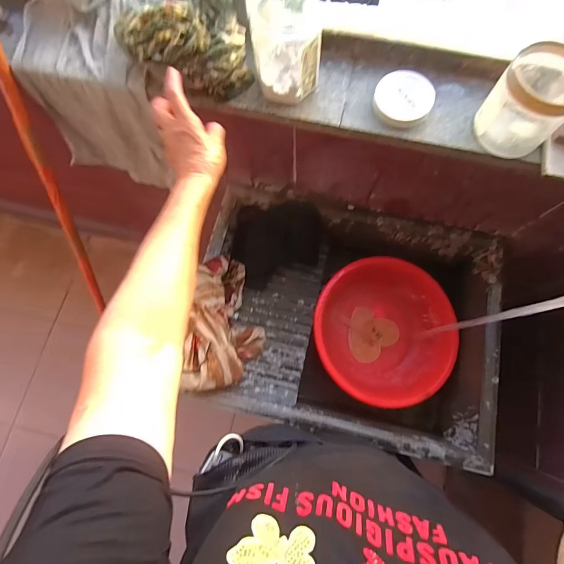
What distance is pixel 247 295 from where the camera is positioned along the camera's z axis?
73.7cm

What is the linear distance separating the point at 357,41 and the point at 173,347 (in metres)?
0.53

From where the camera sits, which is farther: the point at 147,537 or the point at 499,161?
the point at 499,161

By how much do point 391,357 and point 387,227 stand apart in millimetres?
300

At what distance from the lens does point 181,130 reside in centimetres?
42.2

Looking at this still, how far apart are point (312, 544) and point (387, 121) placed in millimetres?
518

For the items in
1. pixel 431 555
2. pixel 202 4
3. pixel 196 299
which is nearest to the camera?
pixel 431 555

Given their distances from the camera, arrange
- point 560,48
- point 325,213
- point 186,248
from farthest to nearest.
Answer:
point 325,213, point 560,48, point 186,248

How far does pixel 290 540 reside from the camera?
229 millimetres

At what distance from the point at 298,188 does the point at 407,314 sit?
0.40m

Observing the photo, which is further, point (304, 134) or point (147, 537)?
point (304, 134)

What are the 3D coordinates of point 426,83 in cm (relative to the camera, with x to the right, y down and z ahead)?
(21.8, -30.0, 50.8)

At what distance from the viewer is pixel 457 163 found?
0.53m

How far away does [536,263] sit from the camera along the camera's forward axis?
2.419 ft

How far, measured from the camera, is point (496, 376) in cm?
61.9

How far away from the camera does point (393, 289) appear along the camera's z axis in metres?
0.83

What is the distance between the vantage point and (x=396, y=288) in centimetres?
82.2

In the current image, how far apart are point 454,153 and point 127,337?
507mm

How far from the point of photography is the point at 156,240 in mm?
351

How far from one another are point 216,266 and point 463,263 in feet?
1.84

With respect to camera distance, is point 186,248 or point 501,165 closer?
point 186,248

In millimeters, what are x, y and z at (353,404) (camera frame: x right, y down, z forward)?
(170, 289, 818)

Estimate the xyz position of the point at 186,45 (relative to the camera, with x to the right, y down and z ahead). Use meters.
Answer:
(-0.130, -0.321, 0.466)
